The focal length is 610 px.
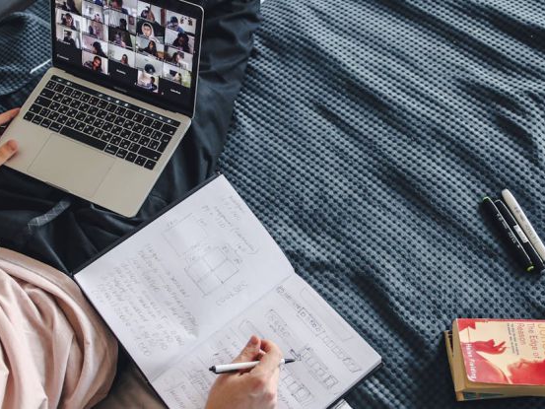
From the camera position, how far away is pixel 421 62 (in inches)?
47.3

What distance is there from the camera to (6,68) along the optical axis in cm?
117

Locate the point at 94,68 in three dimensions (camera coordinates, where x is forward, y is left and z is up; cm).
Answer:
(107, 31, 24)

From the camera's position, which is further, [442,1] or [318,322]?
[442,1]

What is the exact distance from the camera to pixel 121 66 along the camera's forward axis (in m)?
1.04

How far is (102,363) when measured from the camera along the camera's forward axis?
2.94 ft

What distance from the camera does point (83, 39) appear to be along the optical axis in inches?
41.1

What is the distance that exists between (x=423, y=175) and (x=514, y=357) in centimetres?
34

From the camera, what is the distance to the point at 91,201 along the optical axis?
3.25 feet

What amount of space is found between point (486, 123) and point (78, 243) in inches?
29.7

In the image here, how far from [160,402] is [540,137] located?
797 mm

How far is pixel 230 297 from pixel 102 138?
14.0 inches

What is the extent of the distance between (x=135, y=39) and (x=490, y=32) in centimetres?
70

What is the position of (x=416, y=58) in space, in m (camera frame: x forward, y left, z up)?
(1.21, -0.28, 0.29)

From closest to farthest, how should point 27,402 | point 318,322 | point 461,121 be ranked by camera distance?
point 27,402, point 318,322, point 461,121

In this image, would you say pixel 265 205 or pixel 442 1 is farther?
pixel 442 1

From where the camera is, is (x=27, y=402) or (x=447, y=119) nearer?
(x=27, y=402)

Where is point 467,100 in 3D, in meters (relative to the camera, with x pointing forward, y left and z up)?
(1.16, -0.37, 0.20)

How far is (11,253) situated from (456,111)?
0.81 m

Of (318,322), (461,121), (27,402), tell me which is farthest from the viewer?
(461,121)

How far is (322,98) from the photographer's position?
3.85 ft

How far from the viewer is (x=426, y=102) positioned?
115cm

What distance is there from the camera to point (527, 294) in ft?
3.23
